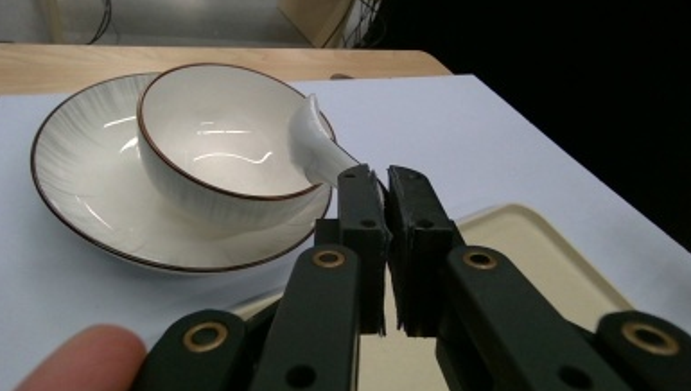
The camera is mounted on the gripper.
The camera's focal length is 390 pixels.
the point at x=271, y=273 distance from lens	24.9 cm
